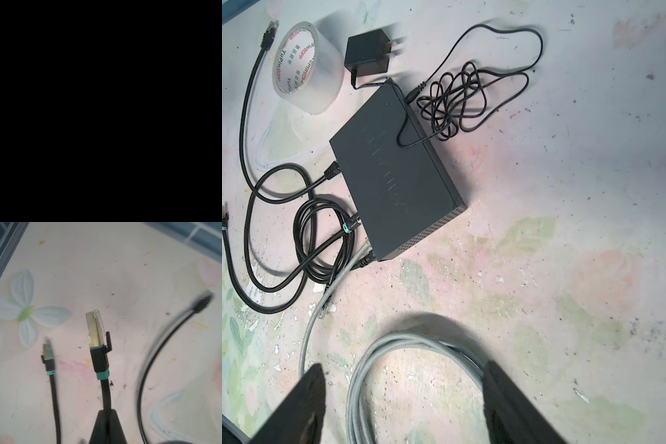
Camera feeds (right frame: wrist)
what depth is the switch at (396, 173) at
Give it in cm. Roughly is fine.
26 cm
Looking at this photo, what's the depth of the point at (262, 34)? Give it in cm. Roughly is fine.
41 cm
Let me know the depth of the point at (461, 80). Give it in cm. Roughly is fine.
27 cm
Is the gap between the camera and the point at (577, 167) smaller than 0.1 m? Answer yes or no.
no
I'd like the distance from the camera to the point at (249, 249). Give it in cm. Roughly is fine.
37 cm
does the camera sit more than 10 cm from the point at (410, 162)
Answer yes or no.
yes
